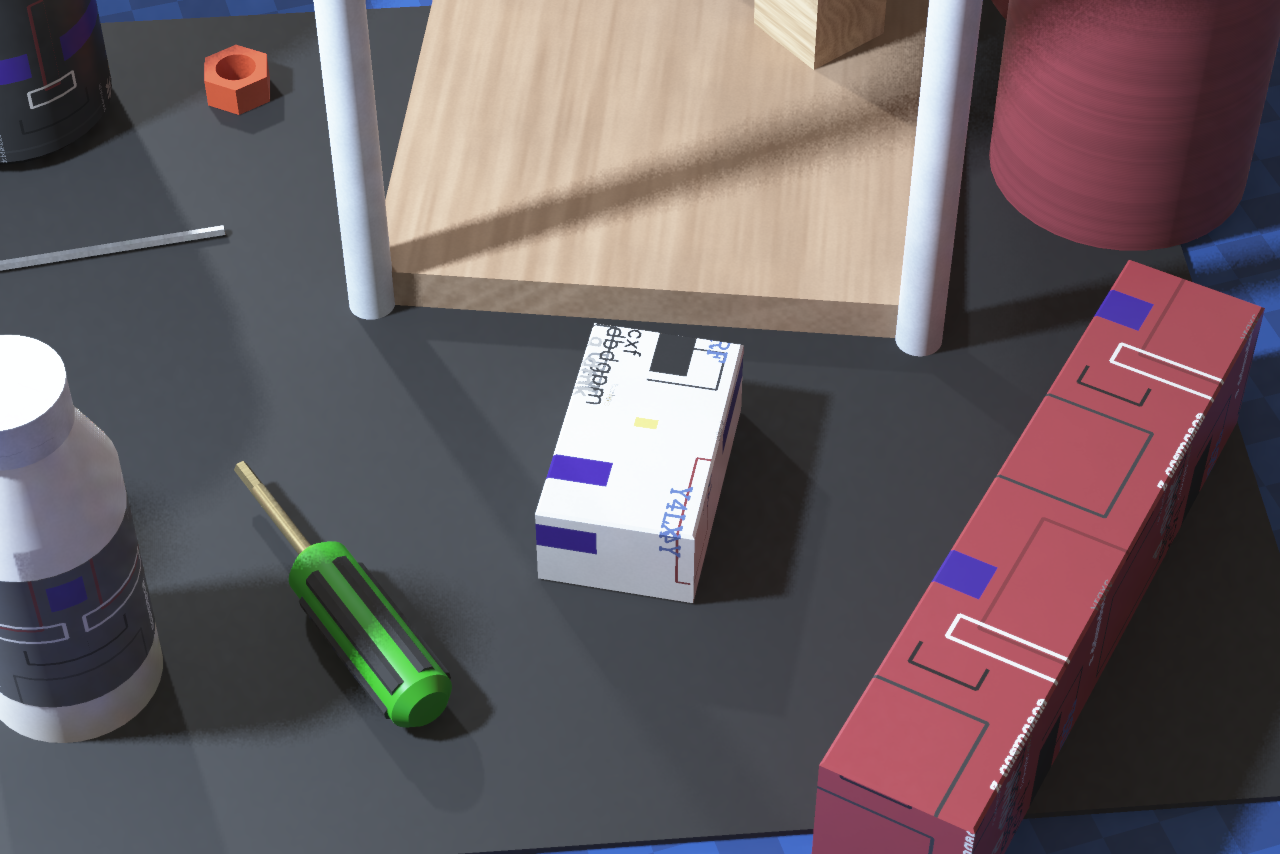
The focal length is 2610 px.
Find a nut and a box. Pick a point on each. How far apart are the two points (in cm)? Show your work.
Nut: at (237, 79), depth ~ 82.5 cm
Box: at (640, 463), depth ~ 67.8 cm
Offset across the image ~ 17.4 cm
Depth offset = 82.5 - 67.8 = 14.7 cm
Straight-line distance = sqrt(offset across the image**2 + depth offset**2) = sqrt(17.4**2 + 14.7**2) = 22.8 cm
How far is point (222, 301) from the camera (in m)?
0.758
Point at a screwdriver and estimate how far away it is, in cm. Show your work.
Position in the image: (361, 622)
Opposite edges: (307, 613), (366, 568)
Apparent span = sqrt((366 - 307)**2 + (613 - 568)**2) = 74 px
True span ~ 1.9 cm
Depth = focal length * true span / apparent span = 2610 * 1.9 / 74 = 67.0 cm
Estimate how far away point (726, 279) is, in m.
0.745
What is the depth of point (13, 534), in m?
0.596
